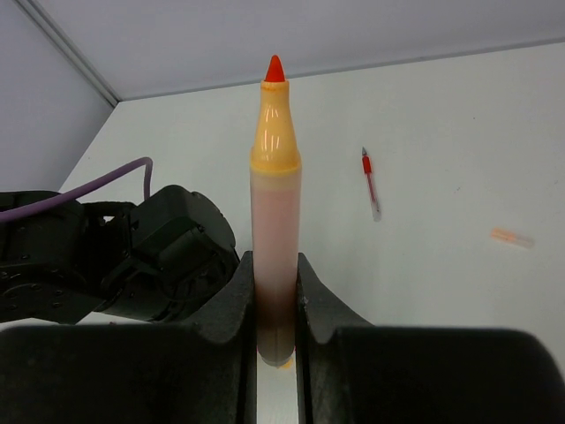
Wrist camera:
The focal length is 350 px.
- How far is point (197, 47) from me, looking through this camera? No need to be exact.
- 74 cm
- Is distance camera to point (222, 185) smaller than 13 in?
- No
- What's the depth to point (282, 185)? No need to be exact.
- 9 cm
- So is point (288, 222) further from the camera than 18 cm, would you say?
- No
